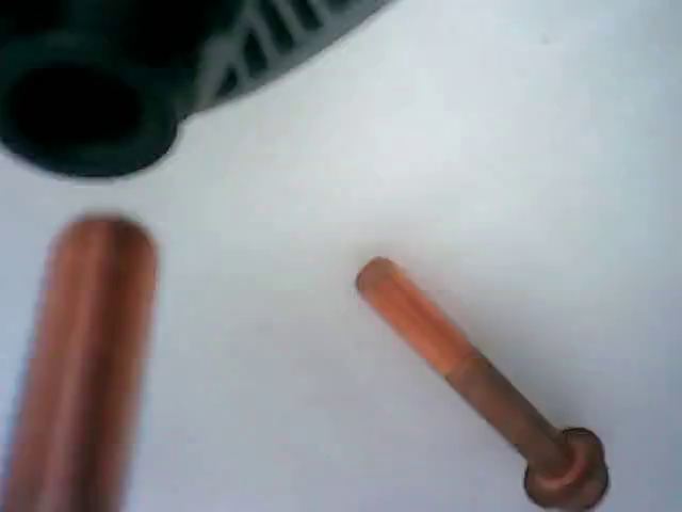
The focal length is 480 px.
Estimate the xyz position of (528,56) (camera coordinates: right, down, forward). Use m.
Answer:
(0.037, -0.037, 0.094)

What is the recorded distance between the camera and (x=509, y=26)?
0.297ft

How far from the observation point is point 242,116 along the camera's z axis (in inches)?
3.88

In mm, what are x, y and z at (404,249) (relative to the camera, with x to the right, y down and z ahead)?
(17, 0, 116)

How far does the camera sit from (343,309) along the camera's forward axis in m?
0.123

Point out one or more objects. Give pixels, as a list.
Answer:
- black sleeve (74, 101)

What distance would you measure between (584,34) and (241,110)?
6.8 cm

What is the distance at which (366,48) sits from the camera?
9.2cm

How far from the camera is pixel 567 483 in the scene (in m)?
0.132

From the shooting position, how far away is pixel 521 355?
133mm

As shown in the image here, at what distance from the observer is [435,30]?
90 mm

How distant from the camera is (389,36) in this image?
9.1cm
